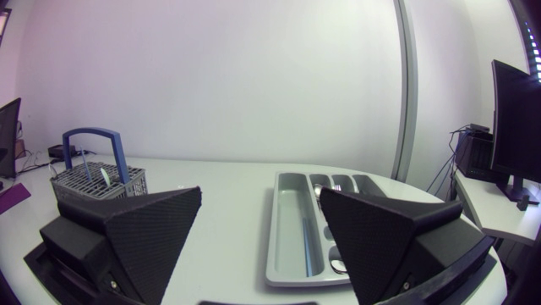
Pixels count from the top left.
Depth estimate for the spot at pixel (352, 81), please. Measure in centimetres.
approximately 76.1cm

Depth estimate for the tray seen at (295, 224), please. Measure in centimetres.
approximately 38.3cm

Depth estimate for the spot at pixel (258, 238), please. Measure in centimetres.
approximately 33.9cm

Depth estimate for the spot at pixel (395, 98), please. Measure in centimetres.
approximately 77.4cm

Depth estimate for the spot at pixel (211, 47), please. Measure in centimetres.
approximately 71.9cm

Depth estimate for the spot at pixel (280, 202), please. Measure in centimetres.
approximately 47.7cm

